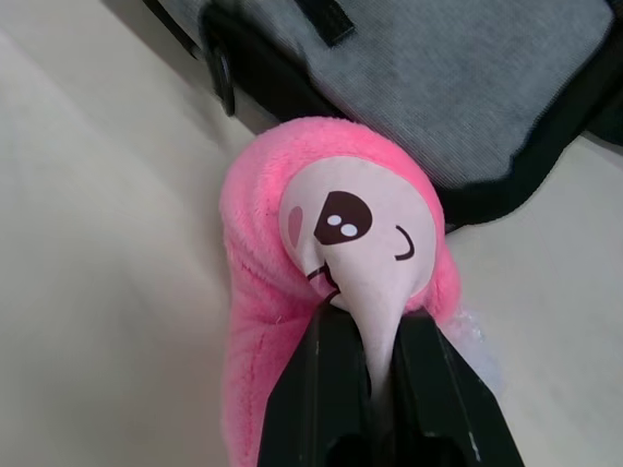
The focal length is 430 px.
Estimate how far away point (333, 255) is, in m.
0.08
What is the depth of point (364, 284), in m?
0.07
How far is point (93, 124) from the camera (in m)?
0.15
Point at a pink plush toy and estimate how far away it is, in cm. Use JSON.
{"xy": [334, 218], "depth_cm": 8.4}
